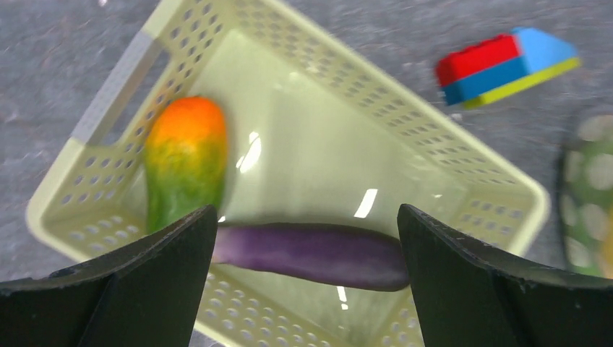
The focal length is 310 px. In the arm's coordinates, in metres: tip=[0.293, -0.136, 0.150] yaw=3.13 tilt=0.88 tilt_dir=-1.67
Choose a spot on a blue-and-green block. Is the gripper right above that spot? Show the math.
Blue-and-green block: pixel (546, 58)
Going straight down, the gripper lands at: (293, 194)
Error right in the picture ≈ 0.221 m
Error up in the picture ≈ 0.119 m
Picture right, in the arm's axes = (cos(yaw), sin(yaw)) = (cos(3.13), sin(3.13)) = (-1.000, 0.012)
Picture up, in the arm's axes = (-sin(yaw), cos(yaw)) = (-0.012, -1.000)
Move = error right · picture right + error up · picture up = 0.221 · (-1.000, 0.012) + 0.119 · (-0.012, -1.000) = (-0.222, -0.116) m
Goal = tip + move = (0.293, -0.136) + (-0.222, -0.116) = (0.071, -0.252) m
Distance to move = √((-0.222)² + (-0.116)²) = 0.250 m
Lined up (within 0.02 m)? 0.250 ≥ 0.02, so no
